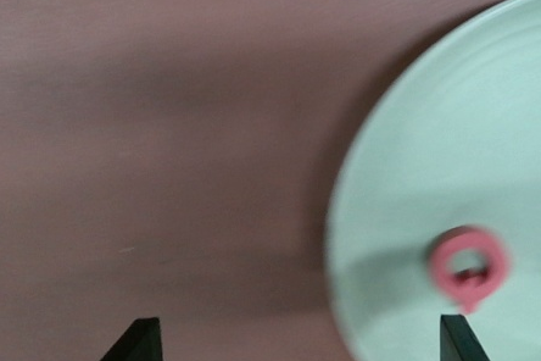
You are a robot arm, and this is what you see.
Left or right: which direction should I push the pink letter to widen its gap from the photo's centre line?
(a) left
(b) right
b
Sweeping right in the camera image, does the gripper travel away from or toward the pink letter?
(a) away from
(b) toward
b
